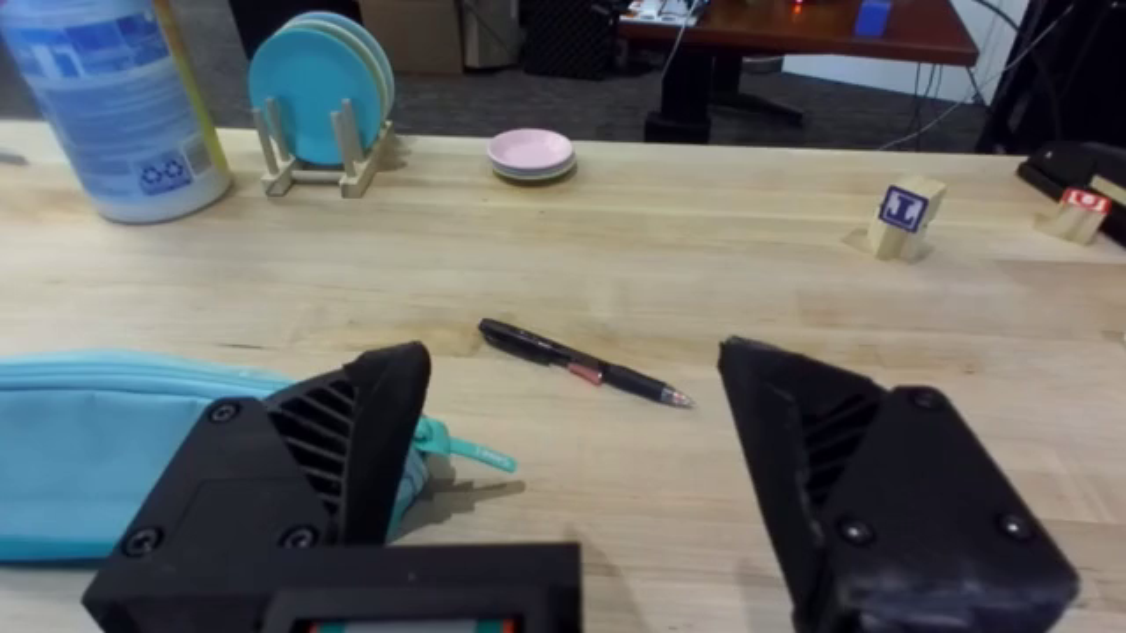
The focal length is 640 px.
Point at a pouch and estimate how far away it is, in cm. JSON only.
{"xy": [124, 449], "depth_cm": 26.8}
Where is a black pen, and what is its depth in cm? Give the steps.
Pixel: (581, 363)
Endpoints: (477, 327), (689, 406)
Span in the image = sqrt((689 - 477)**2 + (406 - 327)**2) = 226 px
Physical span ~ 14.3 cm
Depth = focal length * physical span / span in the image = 640 * 14.3 / 226 = 40.5 cm
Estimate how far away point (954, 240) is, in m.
0.51
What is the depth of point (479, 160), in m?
0.61
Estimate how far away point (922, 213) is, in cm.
45.1
